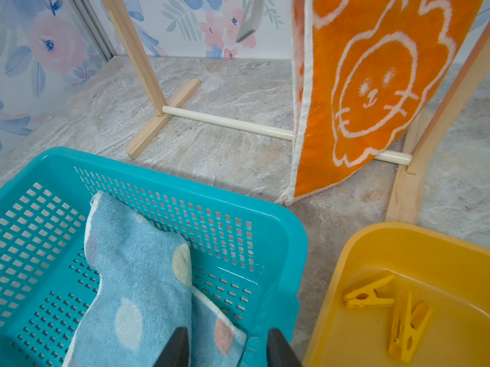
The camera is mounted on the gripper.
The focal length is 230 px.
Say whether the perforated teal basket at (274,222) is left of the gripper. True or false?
false
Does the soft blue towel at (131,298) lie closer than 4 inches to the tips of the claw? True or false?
false
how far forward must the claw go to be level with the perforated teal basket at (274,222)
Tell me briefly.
4.2 inches from the fingertips.
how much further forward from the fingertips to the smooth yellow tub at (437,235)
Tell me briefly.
Roughly 4.2 inches.
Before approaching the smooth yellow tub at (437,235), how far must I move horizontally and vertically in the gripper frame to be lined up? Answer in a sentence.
Shift 6.8 inches right and 0.8 inches down.
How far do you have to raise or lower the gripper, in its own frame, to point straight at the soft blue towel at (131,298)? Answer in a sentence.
It's 3.2 inches down.
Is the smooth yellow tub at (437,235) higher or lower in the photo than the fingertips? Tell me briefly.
In the photo, the smooth yellow tub at (437,235) appears higher than the fingertips.
